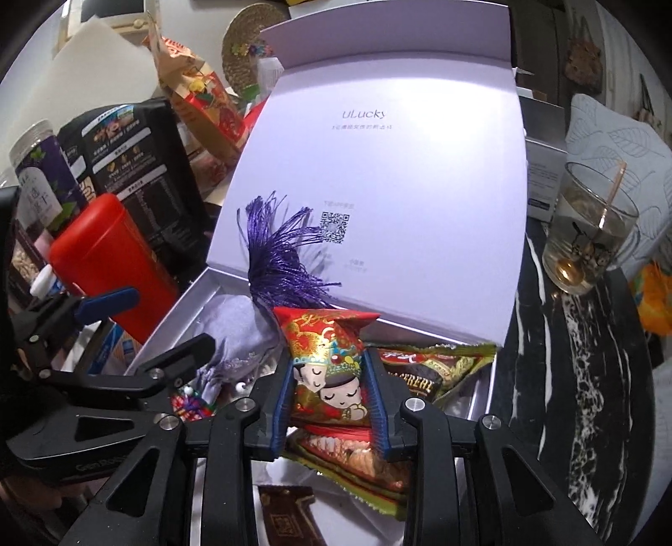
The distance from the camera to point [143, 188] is 8 in.
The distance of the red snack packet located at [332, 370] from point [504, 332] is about 4 in.
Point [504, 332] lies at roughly 4 in from the camera.
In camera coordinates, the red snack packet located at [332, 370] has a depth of 4 in.
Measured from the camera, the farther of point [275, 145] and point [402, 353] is point [275, 145].
